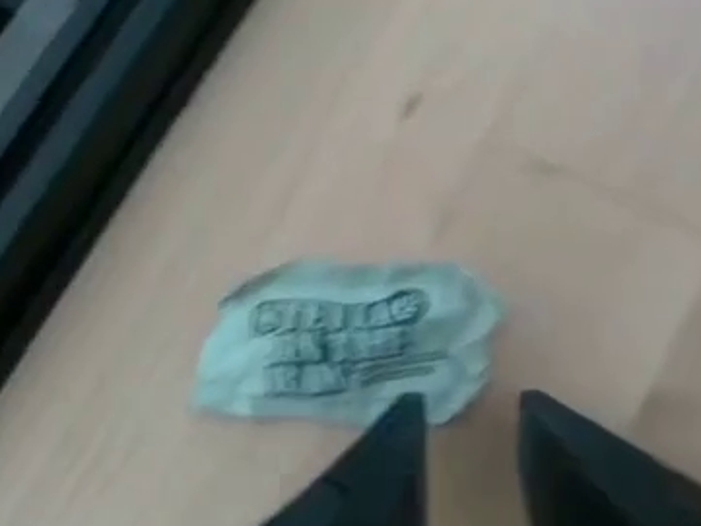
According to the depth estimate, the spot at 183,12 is 0.13 m from the camera.
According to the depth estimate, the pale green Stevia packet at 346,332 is 0.11 m from the camera.
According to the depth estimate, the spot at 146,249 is 0.13 m from the camera.
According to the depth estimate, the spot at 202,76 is 0.14 m from the camera.
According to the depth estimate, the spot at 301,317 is 0.12 m from the camera.
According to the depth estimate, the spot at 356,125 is 0.13 m from the camera.
